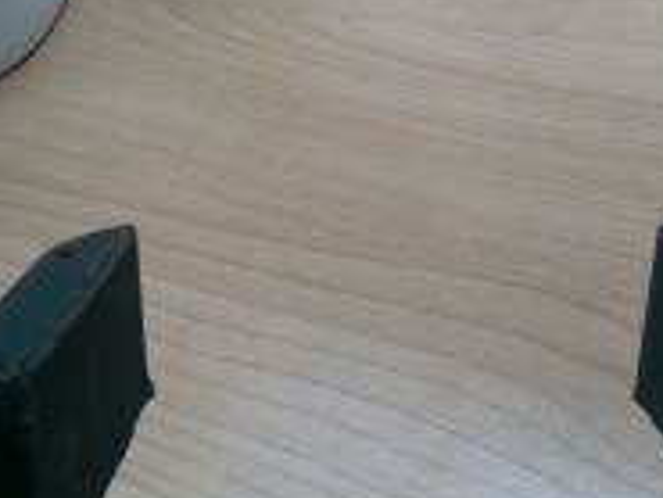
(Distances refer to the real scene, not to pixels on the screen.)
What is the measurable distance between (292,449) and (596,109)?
0.13m

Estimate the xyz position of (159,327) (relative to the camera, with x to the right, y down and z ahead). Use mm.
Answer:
(-47, 22, 214)

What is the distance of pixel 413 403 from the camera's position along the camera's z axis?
18.4cm

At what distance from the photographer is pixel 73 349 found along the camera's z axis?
8.0 centimetres

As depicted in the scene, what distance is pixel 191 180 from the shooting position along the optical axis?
24.9 centimetres

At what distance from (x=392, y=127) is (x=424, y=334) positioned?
7.8 cm

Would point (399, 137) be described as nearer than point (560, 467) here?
No

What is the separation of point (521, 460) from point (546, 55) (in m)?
0.14

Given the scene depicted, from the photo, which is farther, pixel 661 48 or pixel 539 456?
pixel 661 48

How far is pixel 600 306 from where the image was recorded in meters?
0.19

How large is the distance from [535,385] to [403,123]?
0.324 feet

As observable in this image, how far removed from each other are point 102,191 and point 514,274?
137mm

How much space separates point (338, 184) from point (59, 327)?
16.1cm

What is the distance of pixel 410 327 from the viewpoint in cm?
19.6

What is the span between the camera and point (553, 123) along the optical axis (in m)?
0.23

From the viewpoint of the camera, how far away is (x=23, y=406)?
0.227 feet

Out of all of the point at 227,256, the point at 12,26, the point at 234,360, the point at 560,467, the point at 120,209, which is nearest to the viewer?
the point at 560,467

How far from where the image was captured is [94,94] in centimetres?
29.3

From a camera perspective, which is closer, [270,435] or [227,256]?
[270,435]

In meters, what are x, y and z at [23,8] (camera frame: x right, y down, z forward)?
(-0.125, -0.097, 0.312)

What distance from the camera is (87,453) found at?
0.08 meters

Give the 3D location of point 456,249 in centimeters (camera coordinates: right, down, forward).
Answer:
(3.3, 0.0, 20.8)

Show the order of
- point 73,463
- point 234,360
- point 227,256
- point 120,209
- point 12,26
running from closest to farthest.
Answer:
point 73,463 < point 234,360 < point 227,256 < point 120,209 < point 12,26
